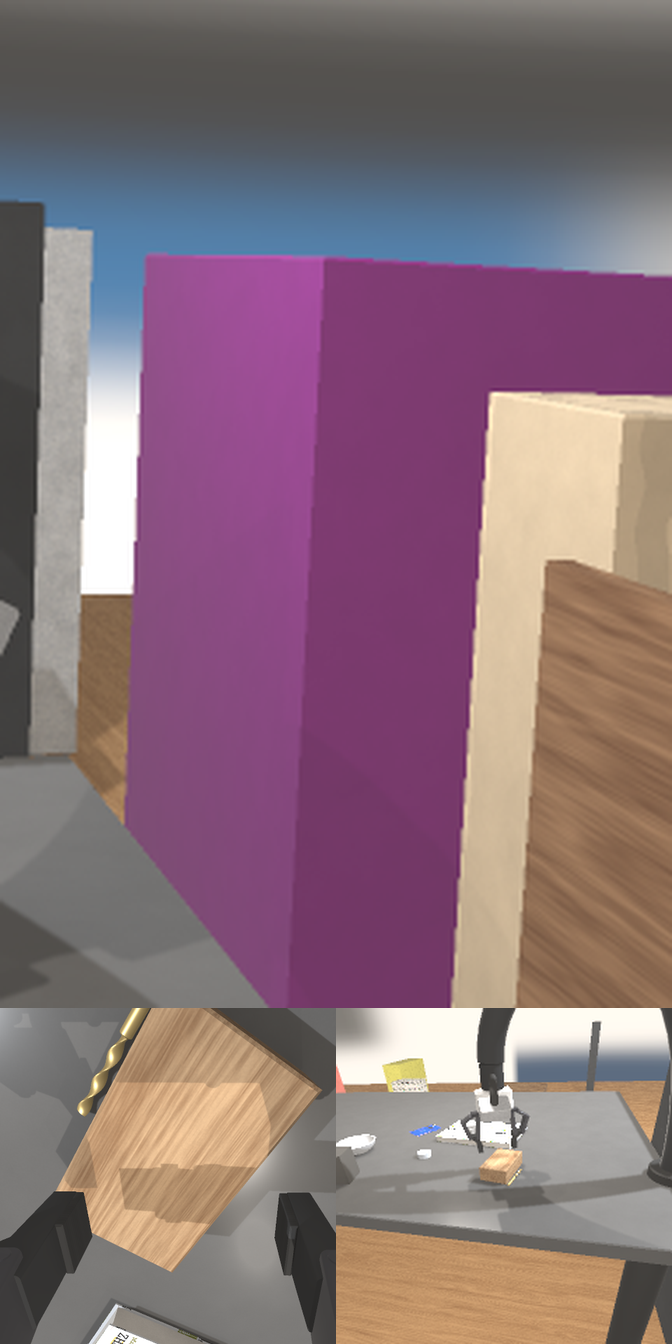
Query: Roughly how far is point (x=103, y=1260) from the block at pixel (x=182, y=1131) in the actual scene (mm)?
Result: 104 millimeters
Query: What's the depth of the block at pixel (x=182, y=1131) in this frame (mm)?
Result: 120 millimeters
Query: Depth estimate for point (x=101, y=1232), please. Give it in mm.
Result: 146 millimeters
